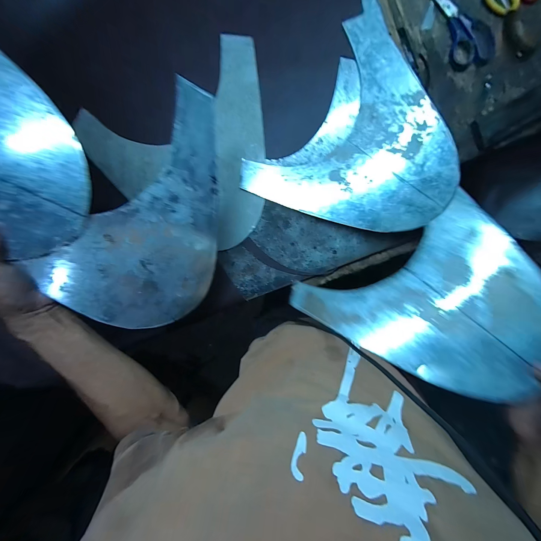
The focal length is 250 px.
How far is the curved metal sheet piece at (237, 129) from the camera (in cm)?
43.8
